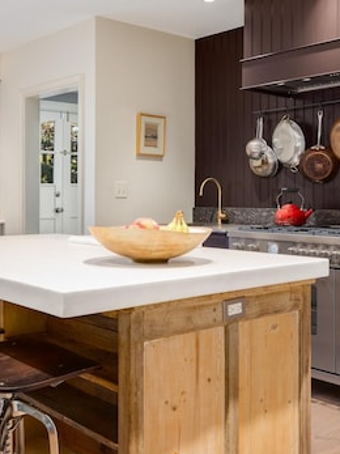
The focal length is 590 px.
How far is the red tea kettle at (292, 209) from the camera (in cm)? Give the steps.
Edges: (275, 211), (313, 211)
Actual span ≈ 25.8 cm
Span in the image = 313 − 275 = 38 px
Depth = focal length × actual span / span in the image = 590 × 25.8 / 38 = 400.6 cm
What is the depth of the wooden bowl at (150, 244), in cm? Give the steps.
Edges: (91, 234), (208, 237)
Actual span ≈ 36.1 cm
Span in the image = √((208 − 91)² + (237 − 234)²) = 117 px
Depth = focal length × actual span / span in the image = 590 × 36.1 / 117 = 182.0 cm
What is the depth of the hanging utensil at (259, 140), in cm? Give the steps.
Edges: (263, 118), (247, 157)
Actual span ≈ 31.0 cm
Span in the image = √((263 − 247)² + (157 − 118)²) = 42 px
Depth = focal length × actual span / span in the image = 590 × 31.0 / 42 = 435.5 cm
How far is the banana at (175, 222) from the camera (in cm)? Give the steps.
Edges: (163, 227), (189, 227)
Actual span ≈ 8.1 cm
Span in the image = 189 − 163 = 26 px
Depth = focal length × actual span / span in the image = 590 × 8.1 / 26 = 183.8 cm
